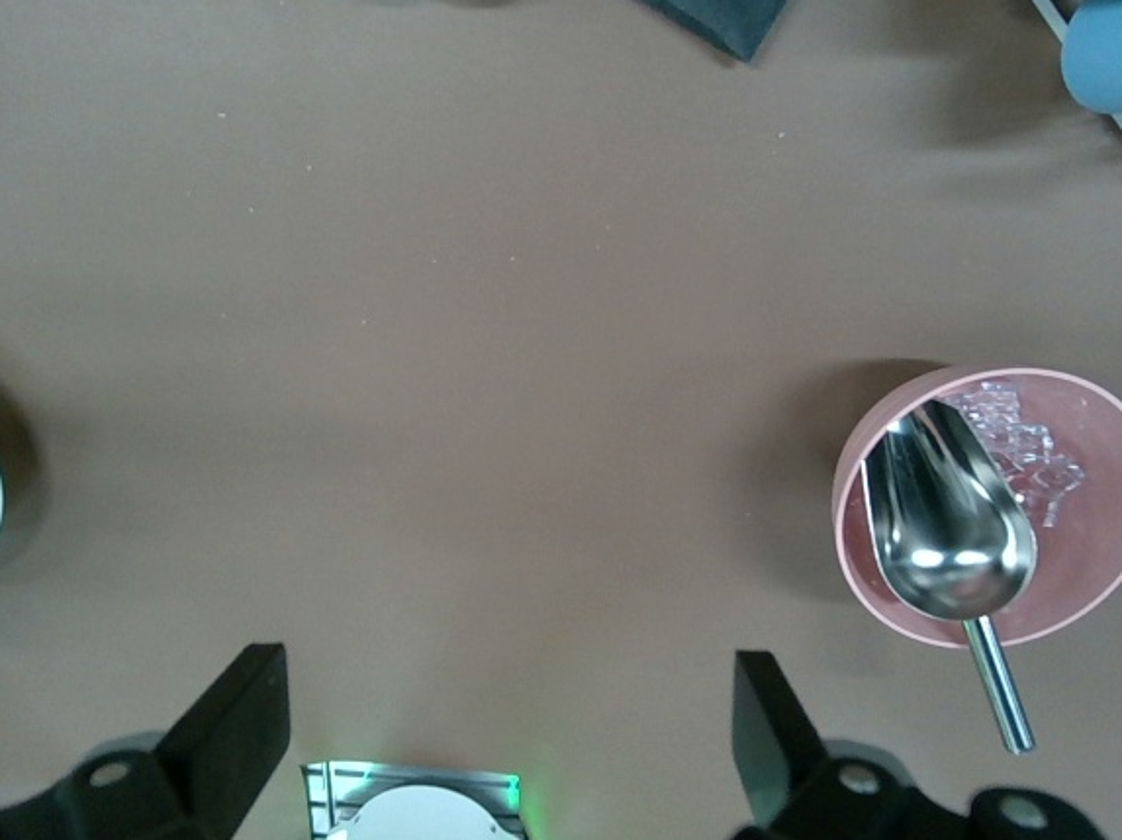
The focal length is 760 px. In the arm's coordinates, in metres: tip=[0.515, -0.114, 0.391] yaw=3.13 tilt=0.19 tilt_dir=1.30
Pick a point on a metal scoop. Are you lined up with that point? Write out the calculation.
Metal scoop: at (950, 533)
Where the gripper would land: (573, 310)
Error right in the image ≈ 0.251 m
Error up in the image ≈ -0.135 m
Image right, in the arm's axes = (cos(yaw), sin(yaw)) = (cos(3.13), sin(3.13)) = (-1.000, 0.012)
Image up, in the arm's axes = (-sin(yaw), cos(yaw)) = (-0.012, -1.000)
Move = error right * image right + error up * image up = 0.251 * (-1.000, 0.012) + (-0.135) * (-0.012, -1.000) = (-0.249, 0.138) m
Target = tip + move = (0.515, -0.114) + (-0.249, 0.138) = (0.266, 0.024) m
Length of the move = sqrt((-0.249)^2 + 0.138^2) = 0.285 m
Lined up (within 0.02 m)? 0.285 >= 0.02, so no
